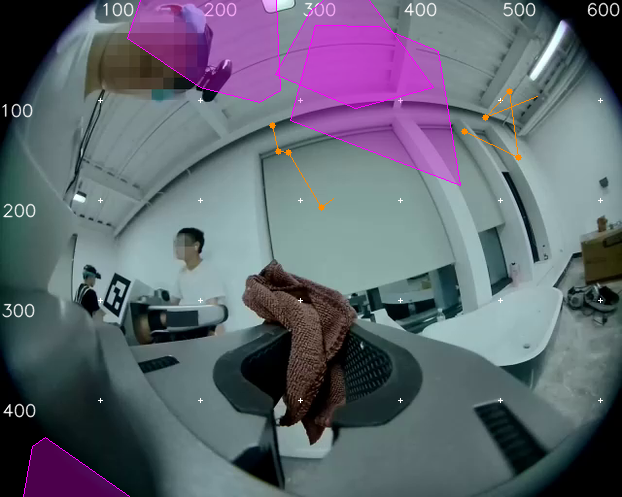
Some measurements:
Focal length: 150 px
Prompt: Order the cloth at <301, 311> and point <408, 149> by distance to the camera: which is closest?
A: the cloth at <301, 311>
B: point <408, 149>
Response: A

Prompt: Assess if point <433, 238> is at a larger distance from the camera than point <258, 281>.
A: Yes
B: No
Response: A

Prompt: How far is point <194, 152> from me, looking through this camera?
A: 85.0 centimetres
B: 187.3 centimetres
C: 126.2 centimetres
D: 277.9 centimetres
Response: C

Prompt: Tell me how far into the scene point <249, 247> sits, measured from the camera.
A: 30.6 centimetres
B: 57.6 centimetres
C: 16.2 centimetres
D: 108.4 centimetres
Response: D

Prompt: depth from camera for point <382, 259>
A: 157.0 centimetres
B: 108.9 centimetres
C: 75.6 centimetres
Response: B

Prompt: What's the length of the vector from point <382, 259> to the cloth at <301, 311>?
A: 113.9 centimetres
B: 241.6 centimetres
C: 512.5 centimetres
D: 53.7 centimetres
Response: A

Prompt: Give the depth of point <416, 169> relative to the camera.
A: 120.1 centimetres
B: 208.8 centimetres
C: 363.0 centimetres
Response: A

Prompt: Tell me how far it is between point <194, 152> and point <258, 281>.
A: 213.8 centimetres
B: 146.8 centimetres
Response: A

